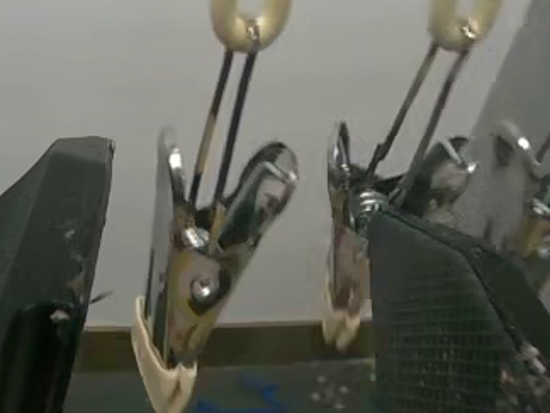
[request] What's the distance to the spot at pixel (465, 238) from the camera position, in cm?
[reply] 9.1 centimeters
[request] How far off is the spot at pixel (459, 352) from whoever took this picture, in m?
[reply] 0.081 meters
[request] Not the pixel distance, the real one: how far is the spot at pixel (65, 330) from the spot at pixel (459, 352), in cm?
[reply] 4.5 centimeters
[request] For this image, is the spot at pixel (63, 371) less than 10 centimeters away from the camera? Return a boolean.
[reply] true
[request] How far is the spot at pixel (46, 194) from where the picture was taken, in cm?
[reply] 7.7 centimeters
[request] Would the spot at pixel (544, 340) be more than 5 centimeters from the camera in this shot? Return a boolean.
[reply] true
